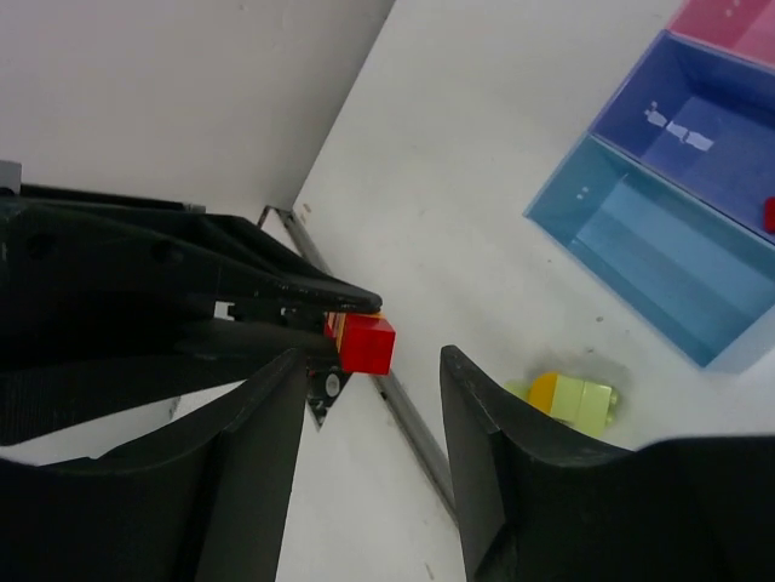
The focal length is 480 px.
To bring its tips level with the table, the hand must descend 285 millimeters.
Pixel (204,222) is 315 millimeters above the table.
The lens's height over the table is 381 millimeters.
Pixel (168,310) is 330 millimeters above the table.
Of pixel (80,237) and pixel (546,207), pixel (80,237) is higher.
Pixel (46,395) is 362 millimeters above the table.
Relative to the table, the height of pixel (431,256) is 0 millimeters.
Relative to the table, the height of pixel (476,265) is 0 millimeters.
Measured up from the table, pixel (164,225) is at 332 millimeters.
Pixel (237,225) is 300 millimeters above the table.
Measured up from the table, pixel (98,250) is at 357 millimeters.
